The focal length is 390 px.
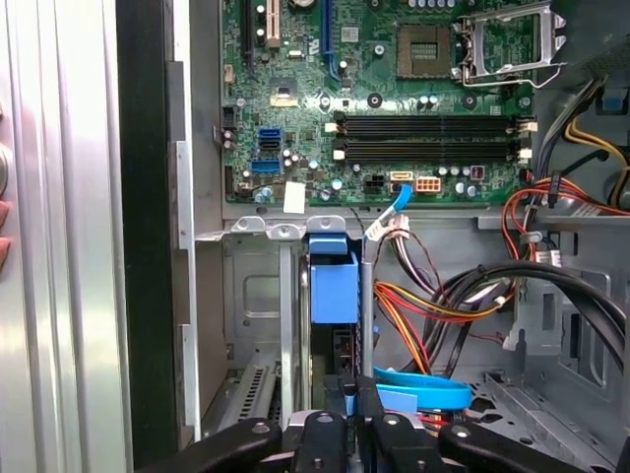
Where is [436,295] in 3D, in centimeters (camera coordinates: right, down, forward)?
(8.9, 4.0, 28.5)

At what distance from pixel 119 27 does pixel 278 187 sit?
0.559ft

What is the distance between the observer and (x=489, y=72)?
305 millimetres

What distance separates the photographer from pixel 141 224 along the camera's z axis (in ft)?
0.511

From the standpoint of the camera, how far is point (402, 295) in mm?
268

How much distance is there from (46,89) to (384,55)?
0.923ft

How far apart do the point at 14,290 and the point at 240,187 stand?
8.77 inches

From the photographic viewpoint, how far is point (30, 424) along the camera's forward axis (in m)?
0.342

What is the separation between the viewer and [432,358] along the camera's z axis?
267 millimetres

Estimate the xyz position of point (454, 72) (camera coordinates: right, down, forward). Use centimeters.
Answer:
(11.0, -13.3, 30.5)

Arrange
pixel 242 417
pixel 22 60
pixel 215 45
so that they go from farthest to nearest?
pixel 22 60 → pixel 215 45 → pixel 242 417

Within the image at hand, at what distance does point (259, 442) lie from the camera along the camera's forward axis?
9.9cm

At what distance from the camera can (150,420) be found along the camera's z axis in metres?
0.160

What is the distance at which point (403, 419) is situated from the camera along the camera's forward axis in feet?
0.365

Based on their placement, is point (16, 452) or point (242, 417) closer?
point (242, 417)

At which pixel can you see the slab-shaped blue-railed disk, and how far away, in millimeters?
(332, 286), 174 millimeters

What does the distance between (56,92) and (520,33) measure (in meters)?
0.382

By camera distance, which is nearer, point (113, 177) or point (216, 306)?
point (216, 306)
